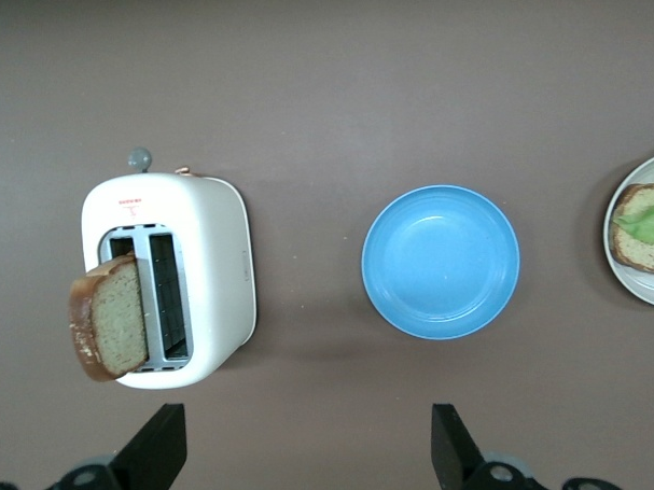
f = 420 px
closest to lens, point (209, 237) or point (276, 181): Point (209, 237).
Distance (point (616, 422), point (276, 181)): 55.9 cm.
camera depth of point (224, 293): 44.5 cm.
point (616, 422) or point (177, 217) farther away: Point (616, 422).
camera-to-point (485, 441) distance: 56.1 cm.
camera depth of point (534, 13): 50.8 cm.
